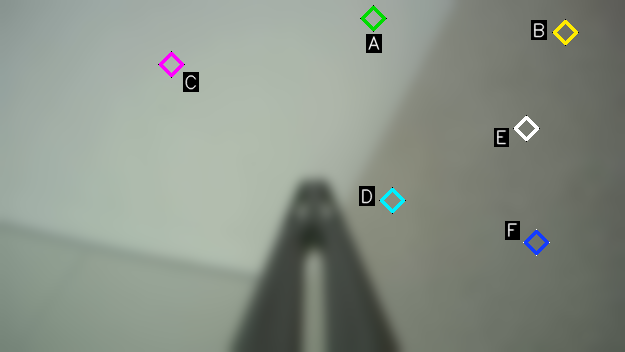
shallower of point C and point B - point B
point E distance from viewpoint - 6.3 inches
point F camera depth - 5.5 inches
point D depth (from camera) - 12.5 inches
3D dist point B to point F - 5.5 inches
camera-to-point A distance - 19.4 inches
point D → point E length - 6.9 inches
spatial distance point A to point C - 17.8 inches
